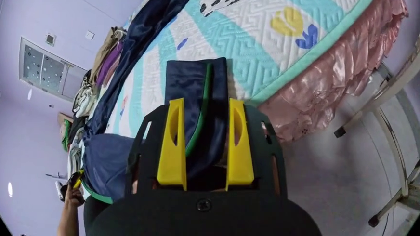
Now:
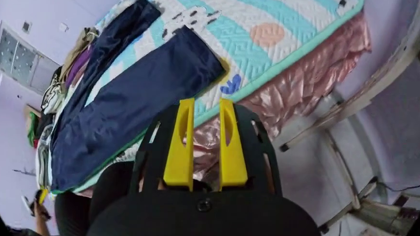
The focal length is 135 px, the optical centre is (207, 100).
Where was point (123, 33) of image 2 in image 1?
[154, 20]
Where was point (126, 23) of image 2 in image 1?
[156, 8]
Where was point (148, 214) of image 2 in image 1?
on the gripper
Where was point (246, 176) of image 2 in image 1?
on the gripper
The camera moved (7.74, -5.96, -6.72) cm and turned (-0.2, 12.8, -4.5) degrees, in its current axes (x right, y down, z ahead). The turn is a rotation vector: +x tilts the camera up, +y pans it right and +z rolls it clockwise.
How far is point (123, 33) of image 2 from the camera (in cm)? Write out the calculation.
In image 1: (154, 20)
Lens distortion: too large to triangulate
Depth by eye ≈ 47.5 cm
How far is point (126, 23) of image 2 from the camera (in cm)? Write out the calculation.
In image 1: (156, 8)
Lens distortion: too large to triangulate
Depth by eye ≈ 46.5 cm
